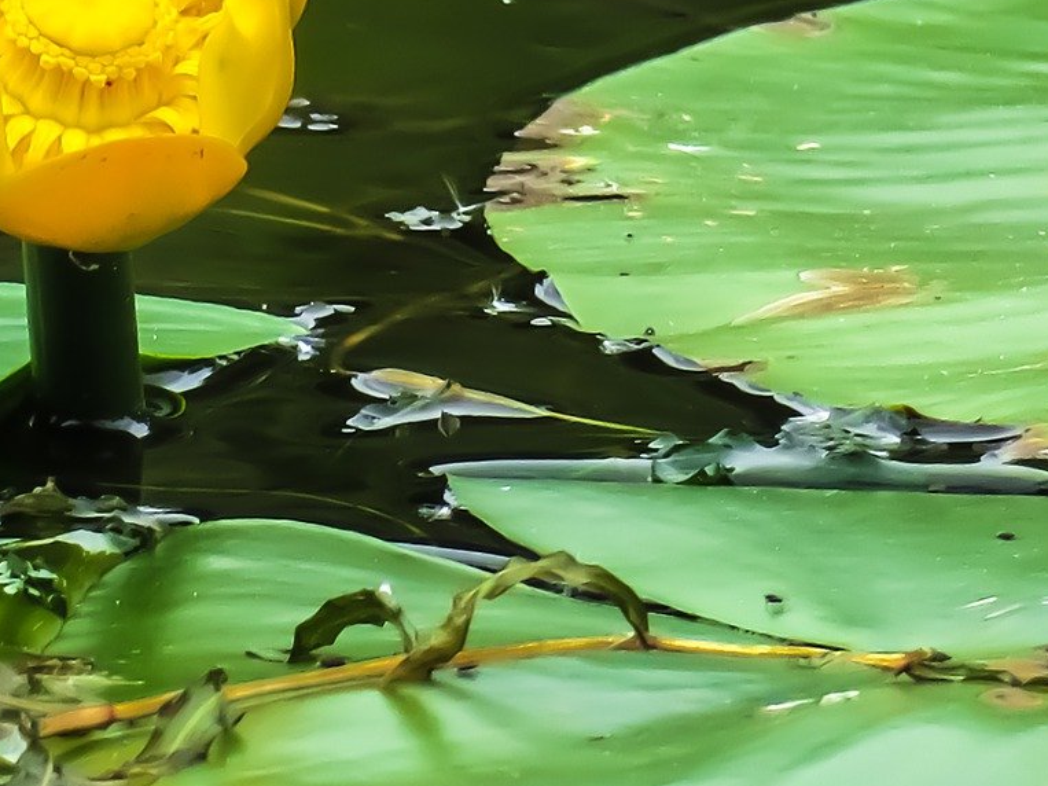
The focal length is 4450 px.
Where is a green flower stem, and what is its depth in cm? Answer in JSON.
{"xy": [83, 334], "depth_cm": 52.8}
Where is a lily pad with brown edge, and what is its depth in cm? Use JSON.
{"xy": [565, 750], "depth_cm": 45.6}
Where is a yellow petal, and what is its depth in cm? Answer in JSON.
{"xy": [117, 191], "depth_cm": 49.0}
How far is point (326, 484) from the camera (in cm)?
52.8
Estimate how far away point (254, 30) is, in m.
0.494
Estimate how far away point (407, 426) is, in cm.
54.4
